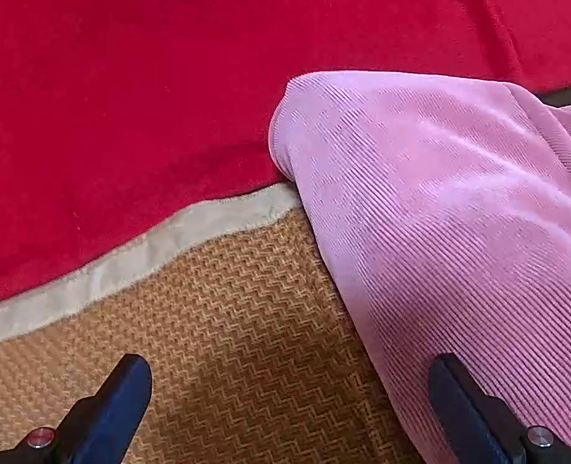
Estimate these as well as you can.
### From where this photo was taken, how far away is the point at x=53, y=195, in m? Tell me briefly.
Roughly 0.312 metres from the viewpoint.

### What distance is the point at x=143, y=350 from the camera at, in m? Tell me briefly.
0.226 metres.

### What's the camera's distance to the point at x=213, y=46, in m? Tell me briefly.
About 0.306 metres.

